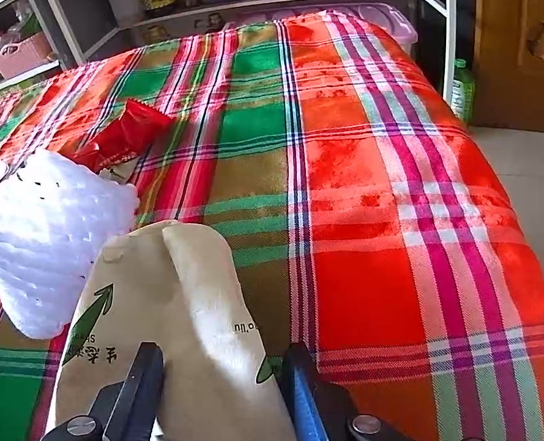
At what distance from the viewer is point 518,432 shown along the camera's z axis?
0.313 feet

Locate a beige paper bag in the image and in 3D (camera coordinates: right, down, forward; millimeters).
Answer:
(174, 333), at (-31, 37, 115)

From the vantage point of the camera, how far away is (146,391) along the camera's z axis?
8.8cm

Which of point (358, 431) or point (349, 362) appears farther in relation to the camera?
point (349, 362)

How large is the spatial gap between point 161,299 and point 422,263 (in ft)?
0.35

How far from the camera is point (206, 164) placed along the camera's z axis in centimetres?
22.0

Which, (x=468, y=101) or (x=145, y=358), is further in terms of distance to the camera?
(x=468, y=101)

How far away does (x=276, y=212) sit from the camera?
182mm

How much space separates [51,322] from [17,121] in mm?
344

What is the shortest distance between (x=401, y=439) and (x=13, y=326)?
18.3cm

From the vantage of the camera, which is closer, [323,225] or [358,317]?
[358,317]

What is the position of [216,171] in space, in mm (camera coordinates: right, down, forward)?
(-31, -28, 213)

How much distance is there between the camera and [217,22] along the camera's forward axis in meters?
1.14

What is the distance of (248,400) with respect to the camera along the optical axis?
0.10m

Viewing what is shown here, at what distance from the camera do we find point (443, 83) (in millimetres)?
997

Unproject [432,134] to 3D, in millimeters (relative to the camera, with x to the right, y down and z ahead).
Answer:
(98, -54, 212)

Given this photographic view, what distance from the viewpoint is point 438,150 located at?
200 mm

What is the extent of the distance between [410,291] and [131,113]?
0.19 metres
